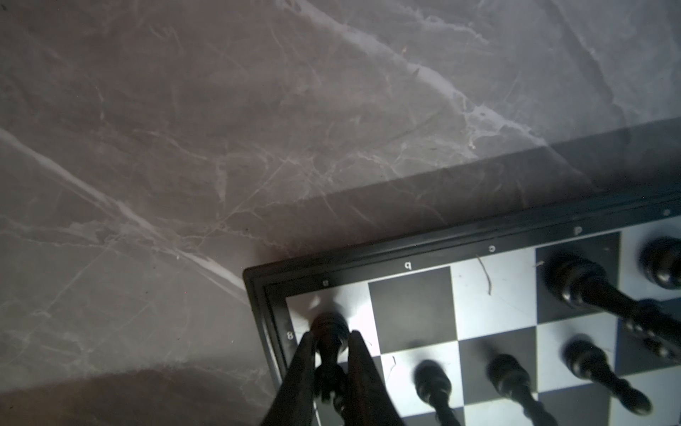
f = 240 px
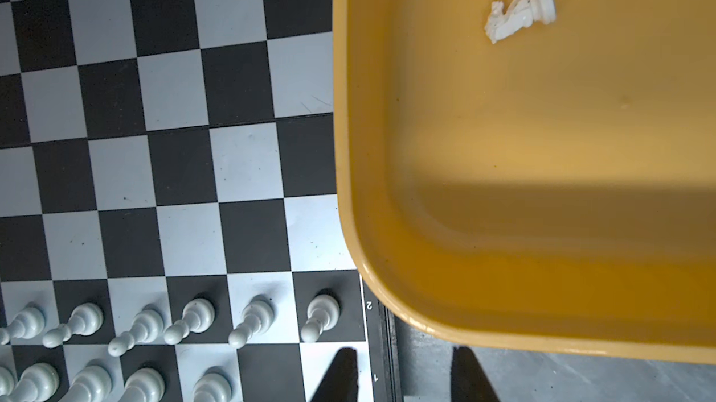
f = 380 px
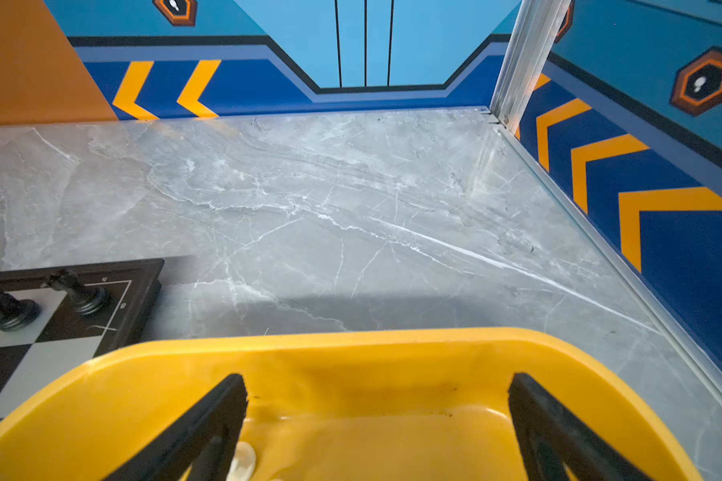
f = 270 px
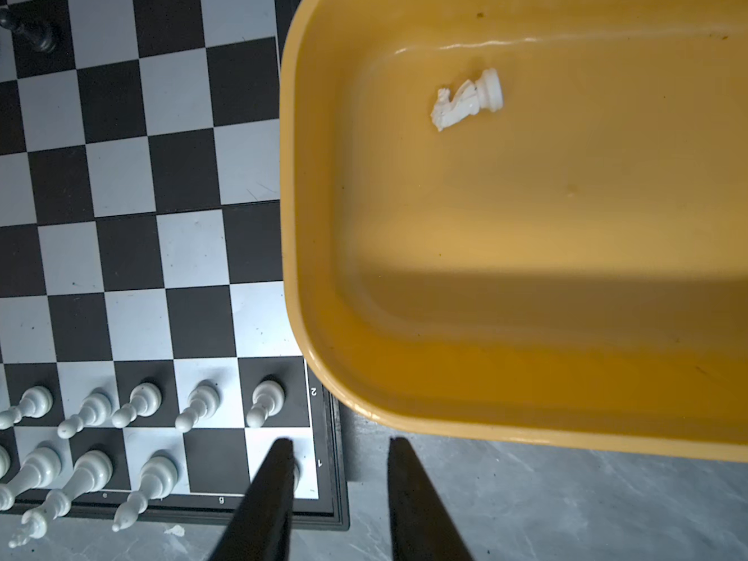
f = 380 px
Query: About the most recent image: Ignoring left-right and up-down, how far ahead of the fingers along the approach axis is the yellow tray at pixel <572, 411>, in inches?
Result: The forward offset of the yellow tray at pixel <572, 411> from the gripper's fingertips along the gripper's pointing direction is 1.3 inches.
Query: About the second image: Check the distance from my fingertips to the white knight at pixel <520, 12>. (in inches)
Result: The white knight at pixel <520, 12> lies roughly 5.8 inches from the fingertips.
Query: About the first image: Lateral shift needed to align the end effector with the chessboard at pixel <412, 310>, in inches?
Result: In the left-right direction, the chessboard at pixel <412, 310> is displaced from the claw by 1.4 inches right.
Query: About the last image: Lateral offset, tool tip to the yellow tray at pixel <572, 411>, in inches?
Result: With respect to the gripper tips, the lateral displacement of the yellow tray at pixel <572, 411> is 3.4 inches right.
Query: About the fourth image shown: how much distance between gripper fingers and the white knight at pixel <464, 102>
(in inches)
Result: The distance from the fingertips to the white knight at pixel <464, 102> is 5.8 inches.
